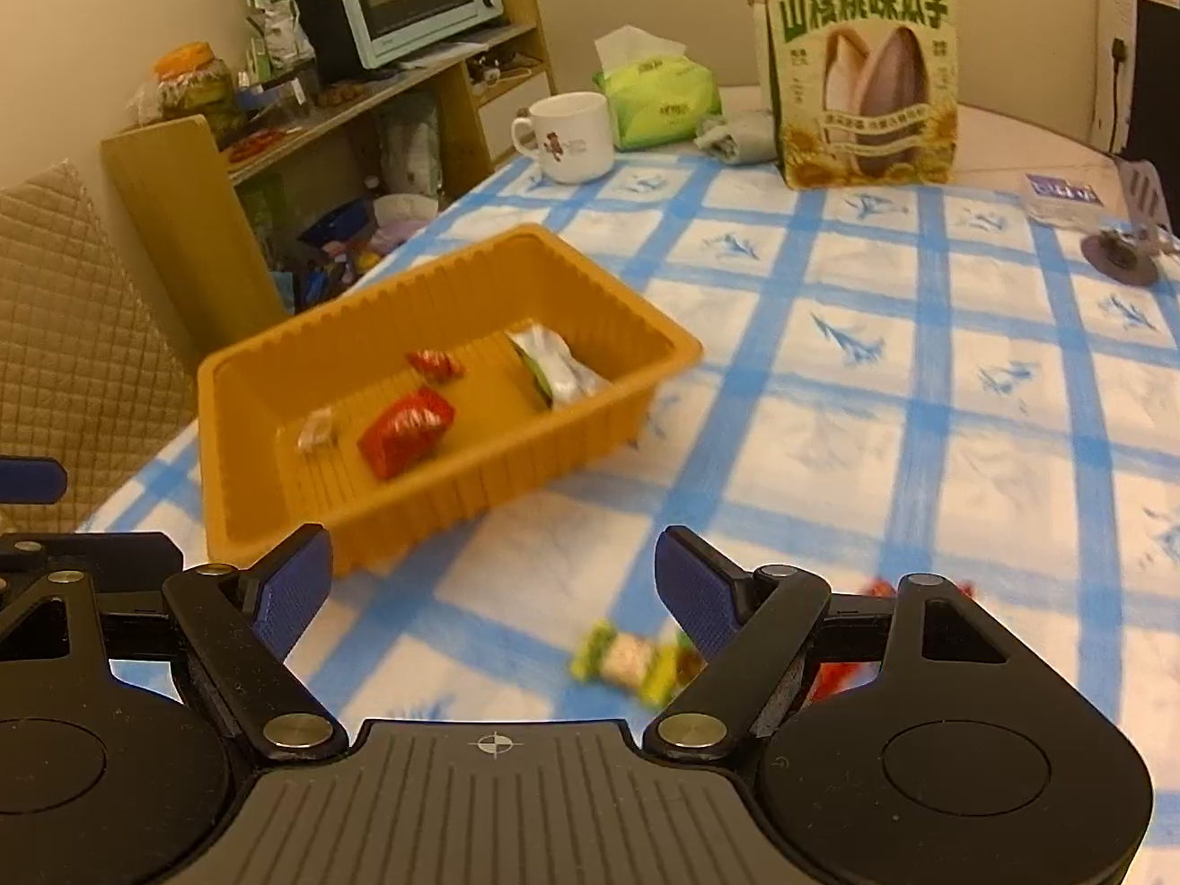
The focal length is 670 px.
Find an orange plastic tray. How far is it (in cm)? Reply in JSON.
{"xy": [339, 356], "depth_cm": 47.3}
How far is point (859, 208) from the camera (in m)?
0.534
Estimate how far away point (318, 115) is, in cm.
105.0
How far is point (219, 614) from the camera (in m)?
0.078
